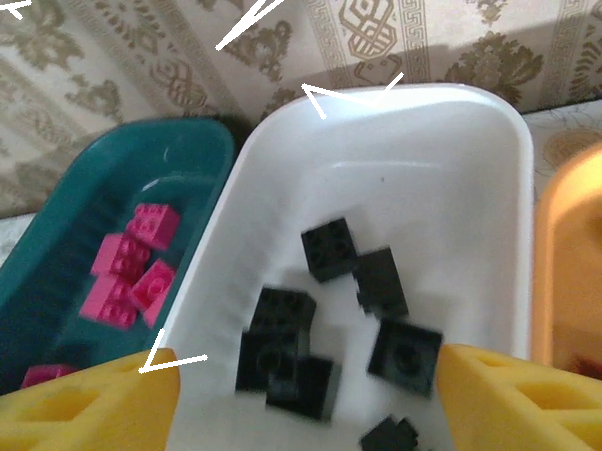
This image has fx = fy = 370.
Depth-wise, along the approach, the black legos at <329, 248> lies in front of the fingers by 13.3 cm.
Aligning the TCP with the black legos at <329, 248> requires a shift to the right.
